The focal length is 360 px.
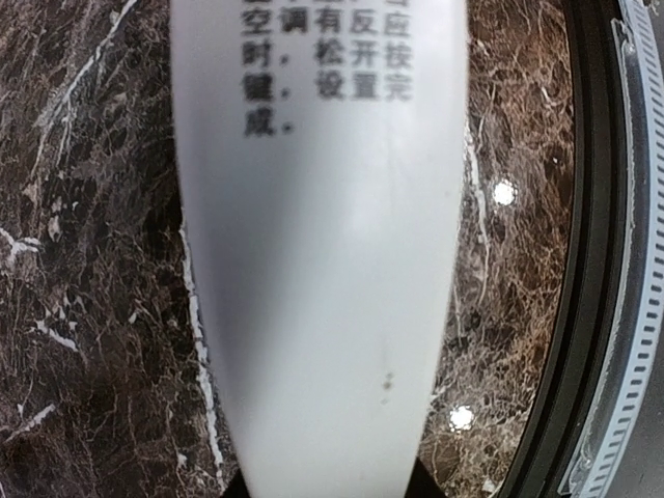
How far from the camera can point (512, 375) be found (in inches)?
7.58

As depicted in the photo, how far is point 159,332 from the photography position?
0.613 feet

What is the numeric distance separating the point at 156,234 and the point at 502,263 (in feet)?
0.664

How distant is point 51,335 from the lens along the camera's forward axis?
18.4 centimetres

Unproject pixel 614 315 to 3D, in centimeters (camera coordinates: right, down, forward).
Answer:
(21.0, 4.7, 19.4)

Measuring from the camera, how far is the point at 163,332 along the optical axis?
0.187 metres

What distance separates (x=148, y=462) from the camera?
74 mm

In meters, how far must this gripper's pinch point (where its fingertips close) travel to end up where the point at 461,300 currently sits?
0.128

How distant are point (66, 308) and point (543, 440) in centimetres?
33.2

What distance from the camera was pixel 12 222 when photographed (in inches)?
7.23

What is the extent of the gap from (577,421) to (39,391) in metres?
0.387

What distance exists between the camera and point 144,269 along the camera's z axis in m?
0.187

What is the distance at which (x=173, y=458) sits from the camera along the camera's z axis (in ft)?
0.608

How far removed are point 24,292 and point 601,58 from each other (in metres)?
0.471

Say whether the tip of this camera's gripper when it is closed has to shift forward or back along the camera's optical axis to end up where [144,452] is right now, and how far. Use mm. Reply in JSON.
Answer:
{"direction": "back", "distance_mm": 19}

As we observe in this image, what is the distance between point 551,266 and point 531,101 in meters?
0.110

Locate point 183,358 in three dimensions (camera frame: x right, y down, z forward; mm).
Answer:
(-80, 62, 187)

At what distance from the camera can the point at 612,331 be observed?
19.4 centimetres

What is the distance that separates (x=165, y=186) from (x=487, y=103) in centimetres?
20.1

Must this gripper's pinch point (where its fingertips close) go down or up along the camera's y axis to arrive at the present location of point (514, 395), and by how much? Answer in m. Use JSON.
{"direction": "down", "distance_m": 0.039}

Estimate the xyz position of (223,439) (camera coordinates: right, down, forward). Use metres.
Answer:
(-0.060, 0.113, 0.187)

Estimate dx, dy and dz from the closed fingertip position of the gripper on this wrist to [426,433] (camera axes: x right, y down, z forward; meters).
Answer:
(0.060, 0.056, 0.098)
